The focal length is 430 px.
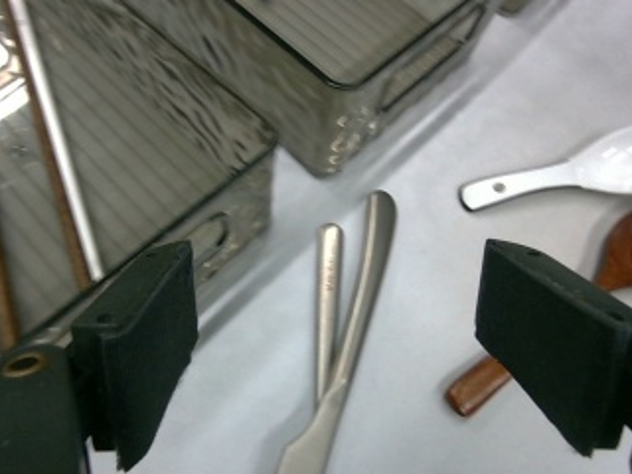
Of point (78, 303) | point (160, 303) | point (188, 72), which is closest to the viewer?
point (160, 303)

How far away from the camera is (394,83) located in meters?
0.210

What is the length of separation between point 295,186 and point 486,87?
14.9 cm

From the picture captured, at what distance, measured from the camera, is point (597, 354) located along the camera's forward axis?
0.227 feet

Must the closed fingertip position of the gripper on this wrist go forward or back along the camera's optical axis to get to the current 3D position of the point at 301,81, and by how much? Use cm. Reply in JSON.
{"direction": "forward", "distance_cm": 7.6}

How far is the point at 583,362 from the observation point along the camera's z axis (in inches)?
2.84

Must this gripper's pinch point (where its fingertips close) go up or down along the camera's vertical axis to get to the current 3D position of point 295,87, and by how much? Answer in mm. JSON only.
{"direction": "up", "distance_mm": 76}

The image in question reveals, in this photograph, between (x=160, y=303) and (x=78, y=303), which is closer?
(x=160, y=303)

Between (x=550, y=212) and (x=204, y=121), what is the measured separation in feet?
0.661

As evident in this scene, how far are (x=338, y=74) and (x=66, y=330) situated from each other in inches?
8.61

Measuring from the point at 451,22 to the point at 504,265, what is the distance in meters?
0.155

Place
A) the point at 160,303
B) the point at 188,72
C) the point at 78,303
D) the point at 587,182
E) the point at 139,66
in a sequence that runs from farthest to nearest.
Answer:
the point at 587,182, the point at 139,66, the point at 188,72, the point at 78,303, the point at 160,303

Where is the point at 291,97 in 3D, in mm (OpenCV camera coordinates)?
(-12, -67, 205)

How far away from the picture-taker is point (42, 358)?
0.211ft

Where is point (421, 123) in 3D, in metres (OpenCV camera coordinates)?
(0.065, -0.071, 0.268)

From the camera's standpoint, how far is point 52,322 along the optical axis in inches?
4.97

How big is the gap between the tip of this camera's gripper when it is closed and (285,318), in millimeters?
108

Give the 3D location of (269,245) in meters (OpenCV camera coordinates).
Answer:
(-0.025, 0.005, 0.228)

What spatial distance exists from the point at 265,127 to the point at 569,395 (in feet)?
0.432

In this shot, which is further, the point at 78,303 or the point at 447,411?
the point at 447,411

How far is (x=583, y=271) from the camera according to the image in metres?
0.241

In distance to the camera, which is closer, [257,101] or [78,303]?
[78,303]

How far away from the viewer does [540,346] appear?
0.082m

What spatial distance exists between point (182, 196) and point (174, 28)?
0.101 meters

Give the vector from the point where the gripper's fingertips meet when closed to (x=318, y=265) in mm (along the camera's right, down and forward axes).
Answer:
(-5, 7, 111)

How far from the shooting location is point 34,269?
20.8 cm

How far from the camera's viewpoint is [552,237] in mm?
247
